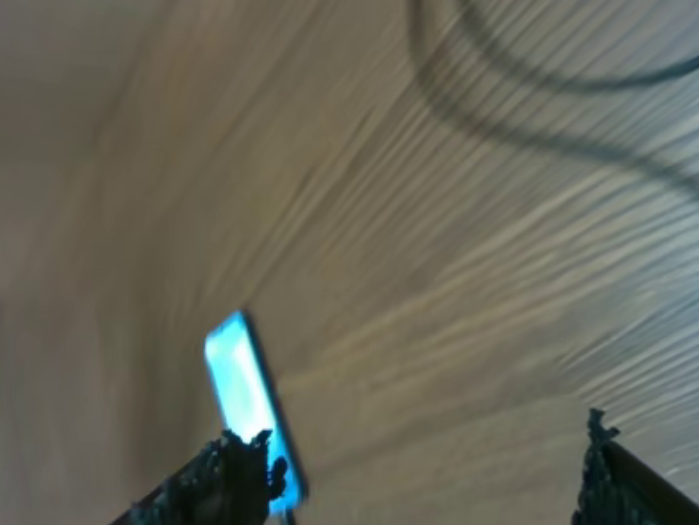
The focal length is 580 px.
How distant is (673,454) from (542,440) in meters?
0.068

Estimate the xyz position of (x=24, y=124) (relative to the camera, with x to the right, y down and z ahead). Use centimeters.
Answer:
(-35.1, -15.1, 68.2)

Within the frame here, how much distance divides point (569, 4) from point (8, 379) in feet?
3.502

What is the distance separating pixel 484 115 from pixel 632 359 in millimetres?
152

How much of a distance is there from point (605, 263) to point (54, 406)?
2.732 feet

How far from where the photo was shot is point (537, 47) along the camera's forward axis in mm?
289

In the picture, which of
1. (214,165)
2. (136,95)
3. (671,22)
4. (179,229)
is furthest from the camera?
(136,95)

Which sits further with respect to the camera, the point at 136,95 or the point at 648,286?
the point at 136,95

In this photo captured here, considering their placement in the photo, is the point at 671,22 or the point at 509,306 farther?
the point at 509,306

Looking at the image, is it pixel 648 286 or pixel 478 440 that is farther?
pixel 478 440

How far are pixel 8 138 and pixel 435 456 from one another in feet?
1.984

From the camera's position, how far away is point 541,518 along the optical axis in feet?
0.993

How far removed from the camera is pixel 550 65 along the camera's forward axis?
285 mm

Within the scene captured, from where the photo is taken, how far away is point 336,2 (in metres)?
0.403

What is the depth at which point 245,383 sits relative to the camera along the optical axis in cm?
49.4

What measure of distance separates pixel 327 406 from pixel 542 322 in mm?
193

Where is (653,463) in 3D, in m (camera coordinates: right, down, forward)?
(0.144, 0.095, 0.256)

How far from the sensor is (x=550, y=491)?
29.8 cm

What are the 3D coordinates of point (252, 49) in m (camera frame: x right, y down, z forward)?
(-0.076, -0.172, 0.478)

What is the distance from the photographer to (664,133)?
0.803 feet

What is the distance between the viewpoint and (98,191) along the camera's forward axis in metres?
0.722

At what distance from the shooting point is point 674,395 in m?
0.248

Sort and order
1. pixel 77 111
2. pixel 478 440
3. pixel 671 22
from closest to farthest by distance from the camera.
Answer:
pixel 671 22
pixel 478 440
pixel 77 111
